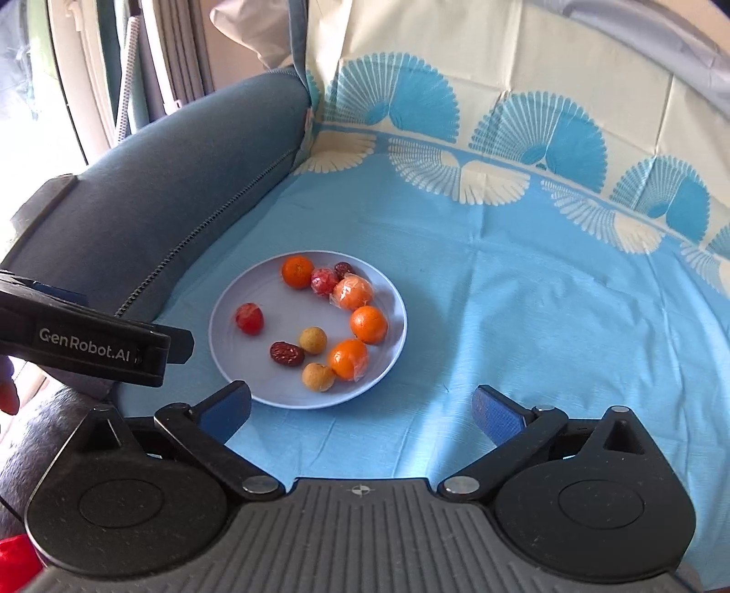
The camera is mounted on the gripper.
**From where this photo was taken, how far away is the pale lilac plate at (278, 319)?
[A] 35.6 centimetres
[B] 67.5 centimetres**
A

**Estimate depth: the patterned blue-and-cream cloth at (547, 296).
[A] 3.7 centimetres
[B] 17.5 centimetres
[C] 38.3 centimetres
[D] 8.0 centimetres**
C

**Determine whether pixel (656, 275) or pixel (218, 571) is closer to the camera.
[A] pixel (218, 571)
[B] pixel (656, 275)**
A

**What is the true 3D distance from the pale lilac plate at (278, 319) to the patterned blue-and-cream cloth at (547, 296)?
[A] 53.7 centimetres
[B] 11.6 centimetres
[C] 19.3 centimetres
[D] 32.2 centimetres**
D

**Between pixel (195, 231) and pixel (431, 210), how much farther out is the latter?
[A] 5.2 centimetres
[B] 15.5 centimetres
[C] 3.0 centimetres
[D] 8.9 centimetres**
D

